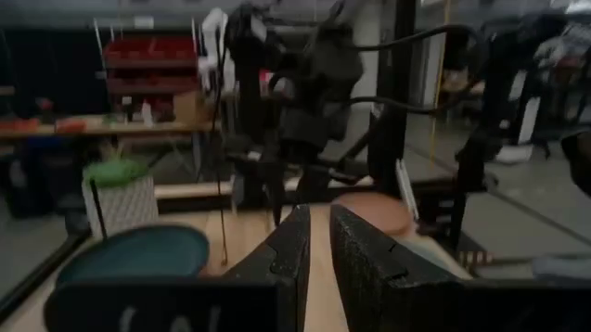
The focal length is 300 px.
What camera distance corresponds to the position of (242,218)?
0.70m

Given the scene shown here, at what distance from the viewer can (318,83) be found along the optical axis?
34.6cm

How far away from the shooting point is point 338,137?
14.47 inches

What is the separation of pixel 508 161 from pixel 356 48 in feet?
13.36

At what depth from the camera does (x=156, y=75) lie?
3.37 meters

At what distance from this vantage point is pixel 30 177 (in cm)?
235.8

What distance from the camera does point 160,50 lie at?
3.34m

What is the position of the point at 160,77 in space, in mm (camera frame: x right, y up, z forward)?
(-1510, 995, 3374)

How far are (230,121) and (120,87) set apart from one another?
1.67m

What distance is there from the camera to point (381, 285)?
0.196 feet

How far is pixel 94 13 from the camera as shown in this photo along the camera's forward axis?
3.82 metres

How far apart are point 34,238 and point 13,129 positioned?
0.95m

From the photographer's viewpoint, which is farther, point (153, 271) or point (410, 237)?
point (410, 237)

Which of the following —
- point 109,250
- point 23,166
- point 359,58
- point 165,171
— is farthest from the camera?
point 165,171

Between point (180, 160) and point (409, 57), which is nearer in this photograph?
point (409, 57)

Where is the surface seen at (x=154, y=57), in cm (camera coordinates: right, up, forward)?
(-154.6, 119.6, 329.4)

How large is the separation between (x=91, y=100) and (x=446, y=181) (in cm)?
384.3

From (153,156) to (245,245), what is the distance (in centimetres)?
310.8

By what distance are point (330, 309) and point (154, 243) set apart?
0.27m

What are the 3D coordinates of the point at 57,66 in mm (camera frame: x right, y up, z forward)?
(-2643, 1110, 3333)

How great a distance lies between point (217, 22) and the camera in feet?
7.57

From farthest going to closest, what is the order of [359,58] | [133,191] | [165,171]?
[165,171]
[133,191]
[359,58]
